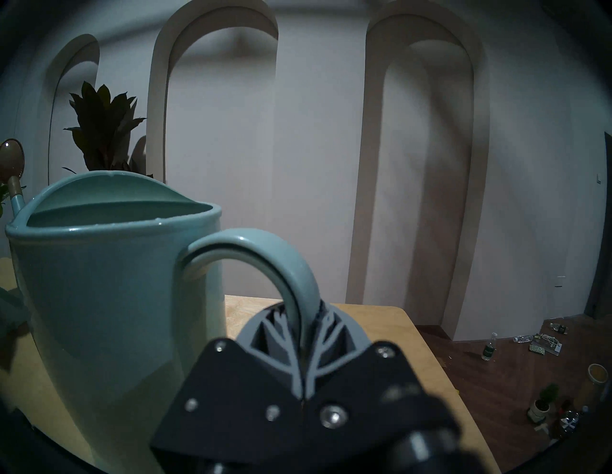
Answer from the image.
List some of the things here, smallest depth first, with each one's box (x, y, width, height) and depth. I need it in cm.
- green leafy plant: [64, 81, 81, 93], 108.1 cm
- plastic bottle: [481, 333, 16, 28], 122.7 cm

